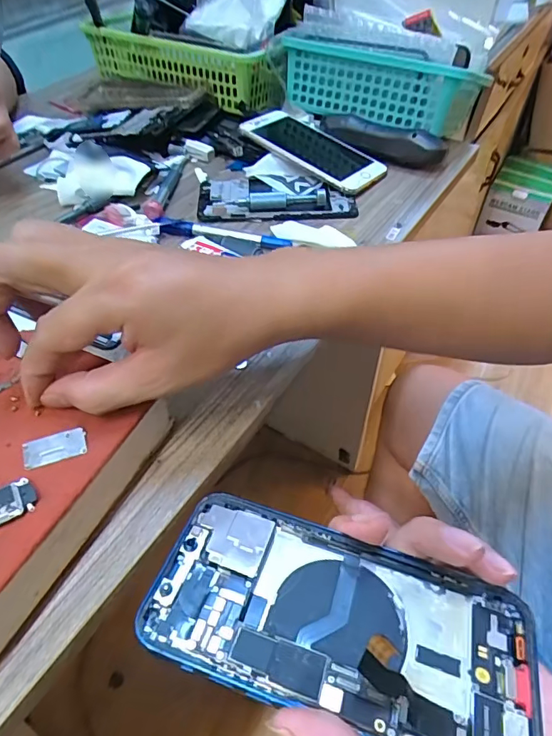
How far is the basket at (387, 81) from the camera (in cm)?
56.1
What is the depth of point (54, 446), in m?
0.25
